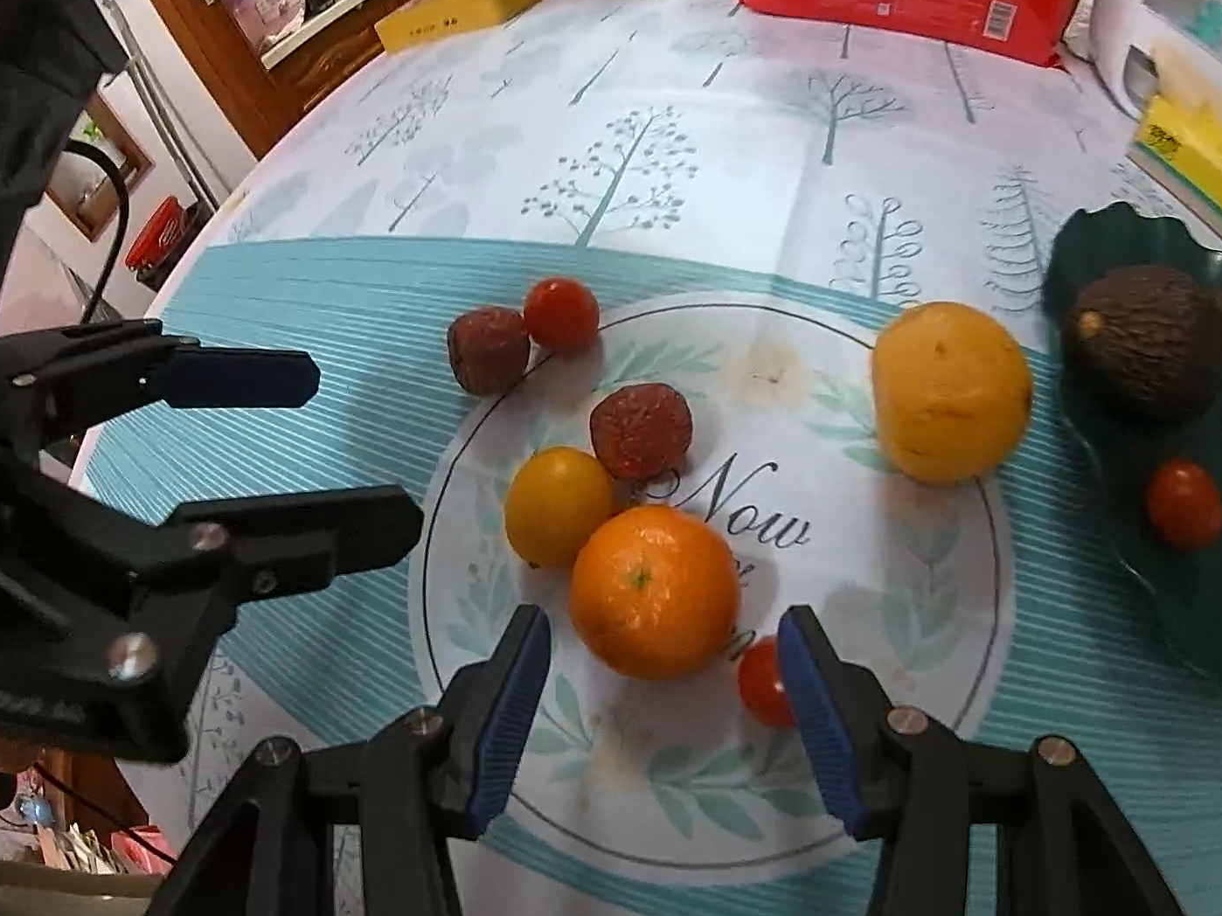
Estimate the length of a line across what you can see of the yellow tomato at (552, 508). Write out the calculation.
True size ≈ 3.6 cm
Edge pixels: (517, 554), (593, 457)
Size in the image = √((593 − 517)² + (554 − 457)²) = 123 px
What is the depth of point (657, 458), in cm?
15.1
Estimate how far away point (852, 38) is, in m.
0.285
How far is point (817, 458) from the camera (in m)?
0.167
